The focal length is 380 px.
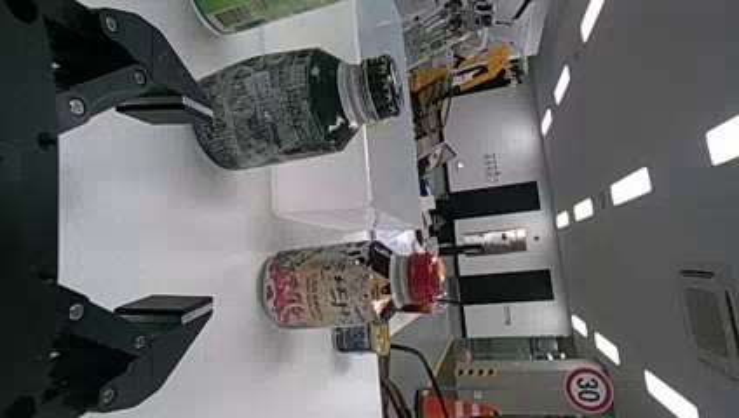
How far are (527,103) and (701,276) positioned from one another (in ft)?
27.692

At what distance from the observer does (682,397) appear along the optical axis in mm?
3975

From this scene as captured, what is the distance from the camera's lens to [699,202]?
10.530ft

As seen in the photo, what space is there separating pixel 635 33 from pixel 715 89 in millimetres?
1619

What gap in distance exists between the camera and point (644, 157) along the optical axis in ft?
13.937

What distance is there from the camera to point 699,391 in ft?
11.789

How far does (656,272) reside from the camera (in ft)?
14.040

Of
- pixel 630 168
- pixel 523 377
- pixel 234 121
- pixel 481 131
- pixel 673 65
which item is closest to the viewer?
pixel 234 121

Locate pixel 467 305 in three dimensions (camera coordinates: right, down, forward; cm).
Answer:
(266.3, 284.0, 1088.8)

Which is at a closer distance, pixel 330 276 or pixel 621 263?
pixel 330 276

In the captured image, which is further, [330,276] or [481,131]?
[481,131]

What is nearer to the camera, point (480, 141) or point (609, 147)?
point (609, 147)

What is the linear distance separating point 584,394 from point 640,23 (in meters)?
4.003

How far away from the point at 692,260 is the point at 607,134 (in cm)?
256.9

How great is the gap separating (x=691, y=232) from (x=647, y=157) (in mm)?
1072

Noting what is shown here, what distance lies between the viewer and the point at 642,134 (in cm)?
421.5

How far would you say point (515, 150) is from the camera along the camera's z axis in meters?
10.823

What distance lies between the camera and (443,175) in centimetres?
1134.9

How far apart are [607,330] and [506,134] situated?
6.062 meters

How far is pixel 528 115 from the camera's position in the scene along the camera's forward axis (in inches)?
423.45

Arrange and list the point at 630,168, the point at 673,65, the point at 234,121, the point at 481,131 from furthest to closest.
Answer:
the point at 481,131, the point at 630,168, the point at 673,65, the point at 234,121

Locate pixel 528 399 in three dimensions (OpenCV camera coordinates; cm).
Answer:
(298.7, 375.4, 731.2)

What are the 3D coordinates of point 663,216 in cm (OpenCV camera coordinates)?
(302.9, 10.2, 395.0)
